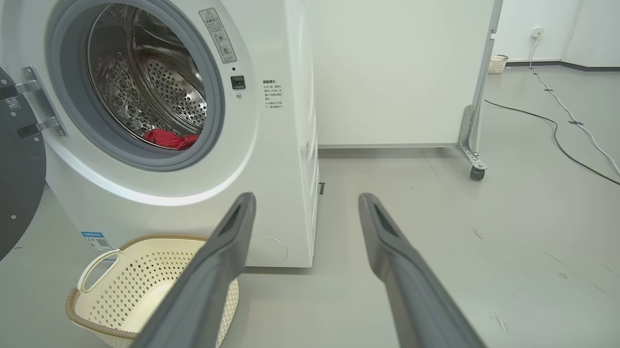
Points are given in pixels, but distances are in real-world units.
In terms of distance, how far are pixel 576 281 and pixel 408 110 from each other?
692mm

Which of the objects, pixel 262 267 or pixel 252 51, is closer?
pixel 252 51

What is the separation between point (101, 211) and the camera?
1.821 feet

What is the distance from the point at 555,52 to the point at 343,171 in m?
2.656

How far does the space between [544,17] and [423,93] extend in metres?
2.292

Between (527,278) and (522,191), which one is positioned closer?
(527,278)

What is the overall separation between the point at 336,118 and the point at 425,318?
101.0 cm

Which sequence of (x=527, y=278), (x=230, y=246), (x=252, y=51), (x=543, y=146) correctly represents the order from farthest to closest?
(x=543, y=146) > (x=527, y=278) > (x=252, y=51) > (x=230, y=246)

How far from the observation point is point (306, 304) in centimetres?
55.1

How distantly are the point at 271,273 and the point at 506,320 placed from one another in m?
0.503

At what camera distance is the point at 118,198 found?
20.94 inches

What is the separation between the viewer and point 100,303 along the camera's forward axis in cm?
46.8

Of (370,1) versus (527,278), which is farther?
(370,1)

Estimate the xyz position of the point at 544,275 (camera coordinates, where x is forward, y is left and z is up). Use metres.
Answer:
(0.580, -0.530, -0.229)

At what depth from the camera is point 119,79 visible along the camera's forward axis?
2.257ft

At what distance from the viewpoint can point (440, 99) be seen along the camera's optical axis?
0.986 metres

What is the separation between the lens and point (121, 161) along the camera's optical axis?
0.509m

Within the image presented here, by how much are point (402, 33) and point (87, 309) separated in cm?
110.5

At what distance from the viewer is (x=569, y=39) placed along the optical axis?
7.667ft

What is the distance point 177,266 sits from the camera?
0.590m

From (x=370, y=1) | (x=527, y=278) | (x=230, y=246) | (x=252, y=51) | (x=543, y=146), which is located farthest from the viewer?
(x=543, y=146)

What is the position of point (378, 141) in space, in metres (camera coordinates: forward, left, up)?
(1.075, -0.269, 0.128)

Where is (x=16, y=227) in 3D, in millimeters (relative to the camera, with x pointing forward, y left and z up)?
(408, 518, -92)
